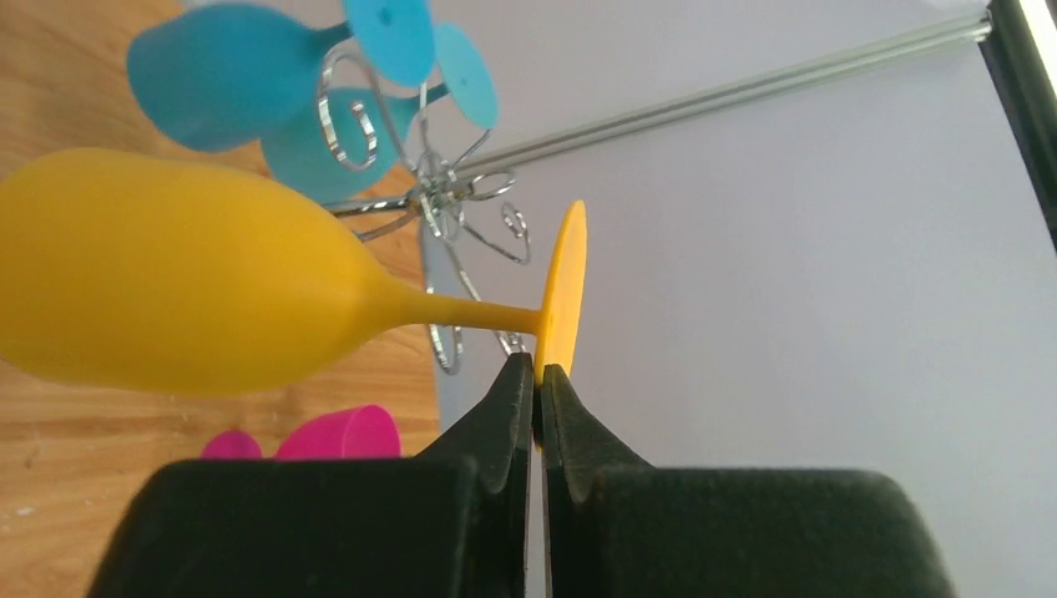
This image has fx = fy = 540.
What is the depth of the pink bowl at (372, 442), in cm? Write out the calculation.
Real span ≈ 9.2 cm
Edge pixels: (291, 433), (397, 431)
Span in pixels = √((397 - 291)² + (433 - 431)²) = 106 px
Distance from the camera = focal length × real span / span in pixels = 540 × 9.2 / 106 = 46.9 cm
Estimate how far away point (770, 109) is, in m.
0.88
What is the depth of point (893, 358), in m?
0.77
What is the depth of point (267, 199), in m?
0.17
